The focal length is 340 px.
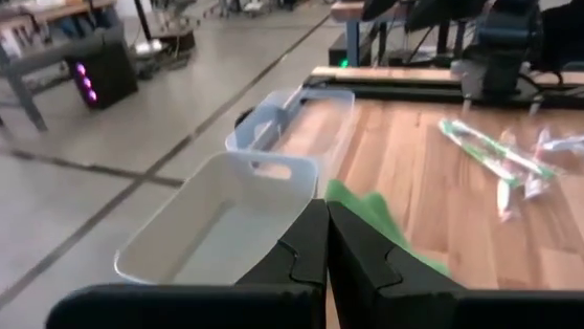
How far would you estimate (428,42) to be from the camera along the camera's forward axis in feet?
10.013

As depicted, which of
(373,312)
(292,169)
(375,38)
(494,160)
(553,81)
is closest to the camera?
(373,312)

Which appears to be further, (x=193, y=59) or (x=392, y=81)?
(x=193, y=59)

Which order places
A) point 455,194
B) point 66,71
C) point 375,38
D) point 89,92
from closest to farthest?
point 455,194
point 375,38
point 89,92
point 66,71

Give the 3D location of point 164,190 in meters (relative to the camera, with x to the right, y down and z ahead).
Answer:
(-0.751, 0.151, 2.007)

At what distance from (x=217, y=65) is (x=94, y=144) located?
181.0cm

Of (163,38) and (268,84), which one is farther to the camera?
(163,38)

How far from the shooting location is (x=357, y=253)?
0.071 metres

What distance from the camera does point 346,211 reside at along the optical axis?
0.097 meters

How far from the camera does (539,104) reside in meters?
0.576

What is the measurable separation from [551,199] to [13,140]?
3.570 metres

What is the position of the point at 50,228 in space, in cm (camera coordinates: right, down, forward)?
(-129.7, 34.6, 181.8)

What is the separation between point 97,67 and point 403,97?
325.7 cm

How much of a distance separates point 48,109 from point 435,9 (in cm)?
394.8

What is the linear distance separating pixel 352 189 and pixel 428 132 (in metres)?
0.199

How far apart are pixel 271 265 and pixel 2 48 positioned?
3692 millimetres

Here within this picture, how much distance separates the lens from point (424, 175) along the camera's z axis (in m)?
0.472

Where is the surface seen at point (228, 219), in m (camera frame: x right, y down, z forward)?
(-0.080, 0.070, 0.431)

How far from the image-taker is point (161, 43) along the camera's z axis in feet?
14.549

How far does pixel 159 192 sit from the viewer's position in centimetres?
199.1

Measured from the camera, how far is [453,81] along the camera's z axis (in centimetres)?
69.2

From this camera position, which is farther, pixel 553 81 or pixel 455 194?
pixel 553 81

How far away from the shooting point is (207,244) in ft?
1.307
